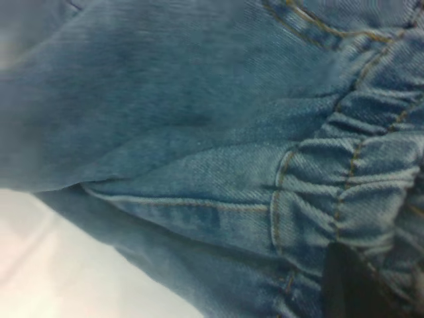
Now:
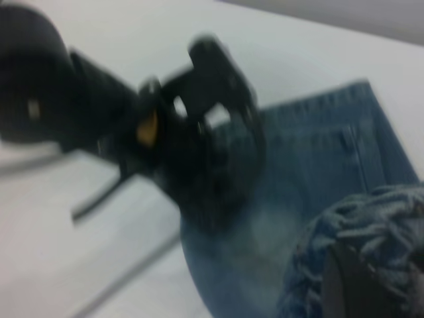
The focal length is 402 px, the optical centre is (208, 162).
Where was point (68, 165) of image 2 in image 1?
out of view
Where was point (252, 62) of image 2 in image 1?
out of view
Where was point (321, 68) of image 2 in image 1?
out of view
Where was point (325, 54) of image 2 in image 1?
out of view
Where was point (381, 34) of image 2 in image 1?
out of view
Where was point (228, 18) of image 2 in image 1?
out of view
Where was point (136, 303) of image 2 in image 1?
out of view
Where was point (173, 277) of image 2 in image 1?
out of view
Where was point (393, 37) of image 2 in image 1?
out of view
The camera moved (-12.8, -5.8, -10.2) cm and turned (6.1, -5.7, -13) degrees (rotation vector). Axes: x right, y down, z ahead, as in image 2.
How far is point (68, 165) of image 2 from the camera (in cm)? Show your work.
Same point in image 1: out of view, so can't triangulate
Estimated depth: about 53.0 cm
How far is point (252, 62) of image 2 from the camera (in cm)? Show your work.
Same point in image 1: out of view, so can't triangulate
Estimated depth: about 48.9 cm
